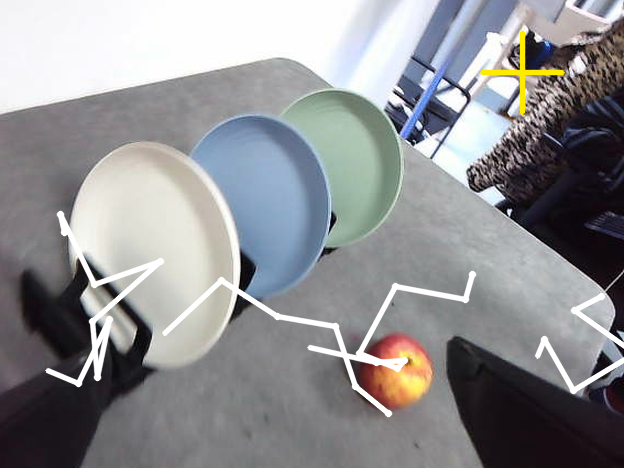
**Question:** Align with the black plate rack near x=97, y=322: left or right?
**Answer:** left

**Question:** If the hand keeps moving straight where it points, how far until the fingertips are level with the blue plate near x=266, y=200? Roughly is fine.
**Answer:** roughly 0.44m

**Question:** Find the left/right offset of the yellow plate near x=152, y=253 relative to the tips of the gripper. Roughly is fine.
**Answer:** left 0.13m

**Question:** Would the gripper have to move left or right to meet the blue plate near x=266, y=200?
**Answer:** left

